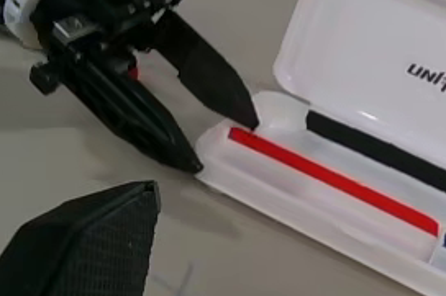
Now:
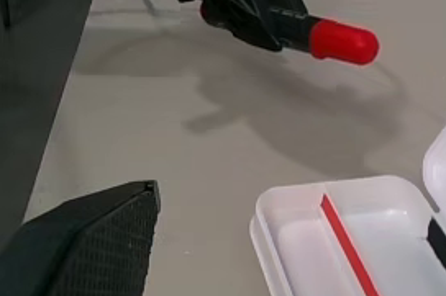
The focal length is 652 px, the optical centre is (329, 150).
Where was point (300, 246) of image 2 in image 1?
hidden
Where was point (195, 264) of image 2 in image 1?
out of view
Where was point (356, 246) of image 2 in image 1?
hidden
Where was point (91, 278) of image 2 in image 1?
on the gripper
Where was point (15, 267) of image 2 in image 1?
on the gripper
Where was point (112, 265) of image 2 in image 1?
on the gripper
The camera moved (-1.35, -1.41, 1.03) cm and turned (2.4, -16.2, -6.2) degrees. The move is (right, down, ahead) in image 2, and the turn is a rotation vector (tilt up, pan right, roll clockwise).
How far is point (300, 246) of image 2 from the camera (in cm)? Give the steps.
Same point in image 1: hidden, so can't triangulate
Estimated depth ≈ 30.8 cm
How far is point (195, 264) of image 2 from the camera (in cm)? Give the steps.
Same point in image 1: out of view, so can't triangulate
Estimated depth ≈ 29.2 cm
